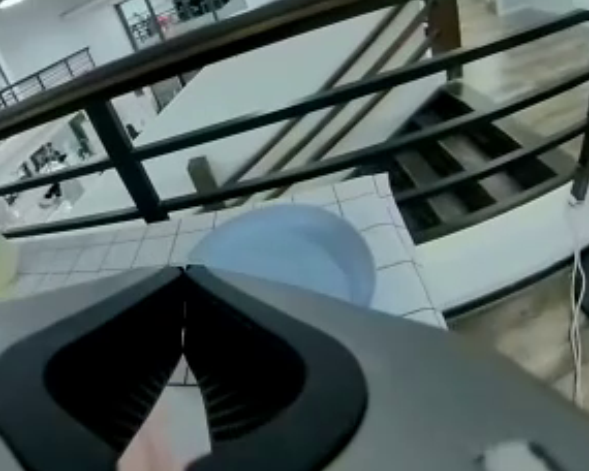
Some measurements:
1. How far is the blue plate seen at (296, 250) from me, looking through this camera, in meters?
around 0.460 meters
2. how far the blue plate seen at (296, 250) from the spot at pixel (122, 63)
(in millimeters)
around 497 millimeters
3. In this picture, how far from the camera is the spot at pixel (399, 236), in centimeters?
around 44.5 centimeters
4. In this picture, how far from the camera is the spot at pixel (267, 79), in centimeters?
around 192.1 centimeters
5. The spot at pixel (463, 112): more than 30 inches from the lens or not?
yes
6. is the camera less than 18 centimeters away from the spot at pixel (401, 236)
no
